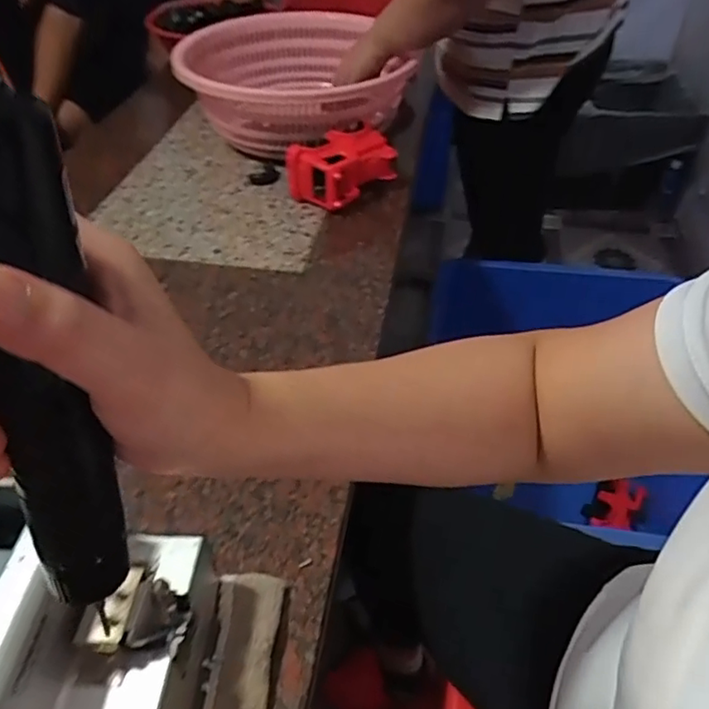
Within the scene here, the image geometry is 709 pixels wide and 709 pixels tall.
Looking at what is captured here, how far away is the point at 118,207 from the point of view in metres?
0.866

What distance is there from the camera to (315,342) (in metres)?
0.650

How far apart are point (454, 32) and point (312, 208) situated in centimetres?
36.9

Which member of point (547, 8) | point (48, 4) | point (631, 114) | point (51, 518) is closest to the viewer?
point (51, 518)

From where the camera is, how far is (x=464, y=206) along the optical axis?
2.081 meters

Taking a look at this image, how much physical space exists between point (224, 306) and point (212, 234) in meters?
0.159

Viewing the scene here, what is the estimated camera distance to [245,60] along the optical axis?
41.30 inches

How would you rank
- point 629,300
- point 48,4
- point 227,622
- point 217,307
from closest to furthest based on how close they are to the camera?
1. point 227,622
2. point 217,307
3. point 629,300
4. point 48,4

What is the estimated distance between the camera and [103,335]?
16.6cm

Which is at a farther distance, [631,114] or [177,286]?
[631,114]

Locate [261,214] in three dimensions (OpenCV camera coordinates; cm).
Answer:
(-13.2, -20.0, 83.3)

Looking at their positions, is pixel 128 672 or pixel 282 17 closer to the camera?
pixel 128 672

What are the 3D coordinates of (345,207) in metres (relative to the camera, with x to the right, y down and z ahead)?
(-0.012, -0.211, 0.842)

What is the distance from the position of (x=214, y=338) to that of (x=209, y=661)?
345mm

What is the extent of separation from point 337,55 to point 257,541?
0.926 metres

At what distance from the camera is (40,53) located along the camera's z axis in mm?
1477

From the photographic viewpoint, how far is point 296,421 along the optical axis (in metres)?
0.246

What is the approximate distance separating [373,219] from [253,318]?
10.32 inches

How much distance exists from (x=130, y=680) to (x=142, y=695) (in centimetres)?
1.1

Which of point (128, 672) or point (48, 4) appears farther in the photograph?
point (48, 4)

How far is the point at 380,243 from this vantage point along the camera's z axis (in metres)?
0.784

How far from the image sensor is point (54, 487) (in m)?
0.218

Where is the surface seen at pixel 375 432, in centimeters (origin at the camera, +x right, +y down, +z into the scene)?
(1.0, 3.7, 27.4)
